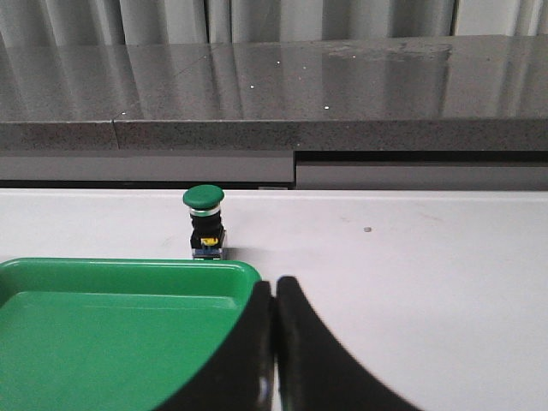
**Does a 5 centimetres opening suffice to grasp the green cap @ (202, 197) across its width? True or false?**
true

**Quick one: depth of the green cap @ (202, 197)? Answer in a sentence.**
The green cap @ (202, 197) is at a depth of 38.8 centimetres.

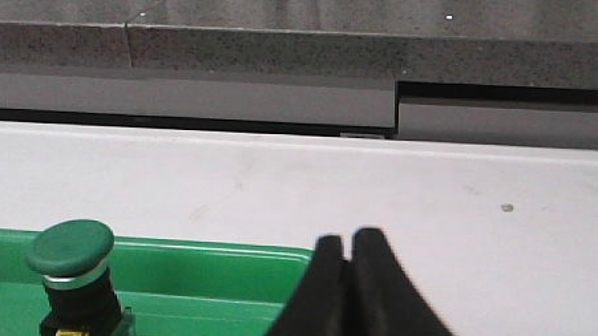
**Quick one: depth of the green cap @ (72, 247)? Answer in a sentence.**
The green cap @ (72, 247) is at a depth of 30.2 centimetres.

